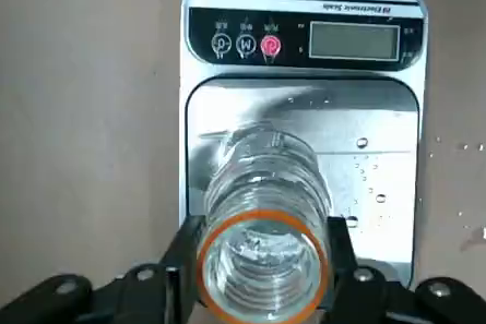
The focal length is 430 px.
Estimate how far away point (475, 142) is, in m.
0.28
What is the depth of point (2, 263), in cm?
27.6
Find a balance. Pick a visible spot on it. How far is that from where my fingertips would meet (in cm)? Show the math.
Where the fingertips would meet: at (267, 237), depth ≈ 15.6 cm
Balance: at (321, 60), depth ≈ 25.6 cm
Forward = object depth − fingertip depth = 25.6 − 15.6 = 10.0 cm
Right of the fingertips ≈ 2.7 cm
Down from the fingertips ≈ -7.4 cm
Distance = √(forward² + right² + down²) = √(10.0² + 2.7² + (-7.4)²) = 12.7 cm
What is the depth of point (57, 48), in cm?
26.4
